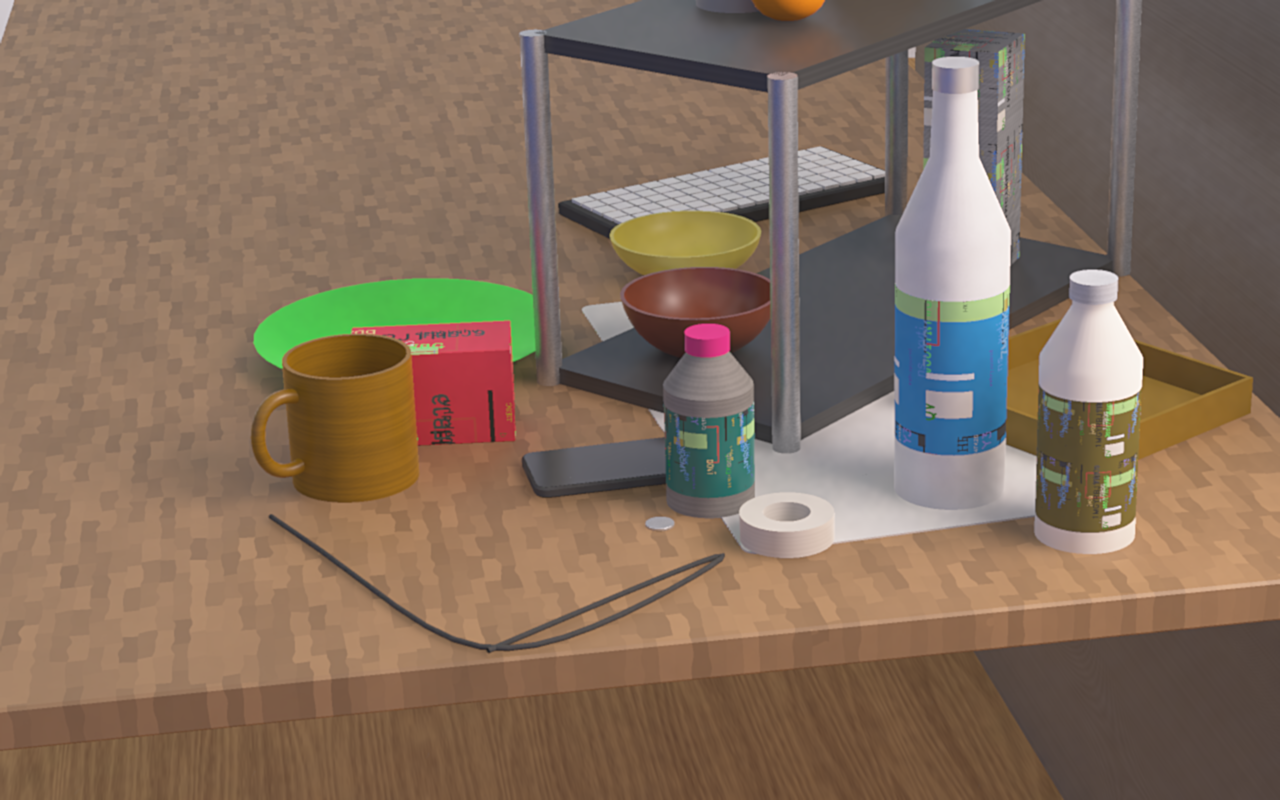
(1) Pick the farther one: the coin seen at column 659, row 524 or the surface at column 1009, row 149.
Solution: It would be the surface at column 1009, row 149.
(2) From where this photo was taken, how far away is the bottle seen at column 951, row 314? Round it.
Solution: I'd estimate 1.7 meters.
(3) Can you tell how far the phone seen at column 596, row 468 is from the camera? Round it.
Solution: Roughly 1.8 meters from the viewpoint.
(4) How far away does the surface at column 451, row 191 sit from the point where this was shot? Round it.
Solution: Estimated at 2.5 meters.
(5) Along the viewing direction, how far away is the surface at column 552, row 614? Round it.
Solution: It's about 1.6 meters away.
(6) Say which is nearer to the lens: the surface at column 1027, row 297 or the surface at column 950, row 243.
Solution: The surface at column 950, row 243 is closest.
